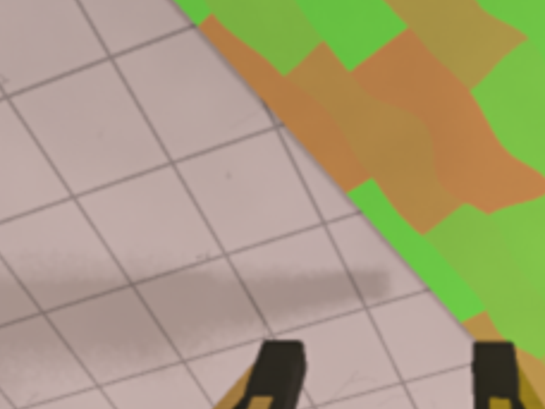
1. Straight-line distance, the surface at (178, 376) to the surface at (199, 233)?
40 millimetres or so.
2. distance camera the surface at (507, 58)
It's roughly 92 millimetres from the lens.
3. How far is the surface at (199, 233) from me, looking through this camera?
Roughly 129 millimetres.
